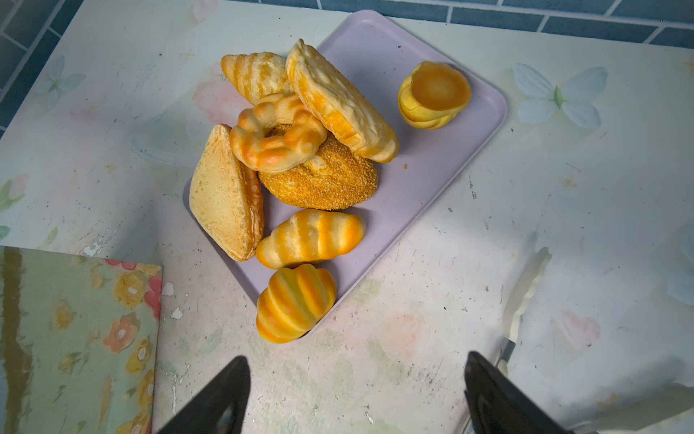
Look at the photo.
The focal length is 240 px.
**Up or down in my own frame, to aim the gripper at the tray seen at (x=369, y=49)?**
up

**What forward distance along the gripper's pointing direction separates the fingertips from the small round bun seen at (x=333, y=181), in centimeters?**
20.3 centimeters

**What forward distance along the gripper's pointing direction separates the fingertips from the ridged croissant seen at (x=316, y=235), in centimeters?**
17.7 centimeters

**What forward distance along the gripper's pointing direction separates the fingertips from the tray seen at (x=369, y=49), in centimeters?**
35.7 centimeters

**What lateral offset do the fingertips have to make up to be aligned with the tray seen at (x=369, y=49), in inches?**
1.1 inches to the right

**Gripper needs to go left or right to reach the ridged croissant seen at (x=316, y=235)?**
left

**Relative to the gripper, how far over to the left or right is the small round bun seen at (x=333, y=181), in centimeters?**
1.8 centimeters to the left

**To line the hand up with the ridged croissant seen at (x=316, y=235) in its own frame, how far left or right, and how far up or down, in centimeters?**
3.7 centimeters to the left; 4.3 centimeters down

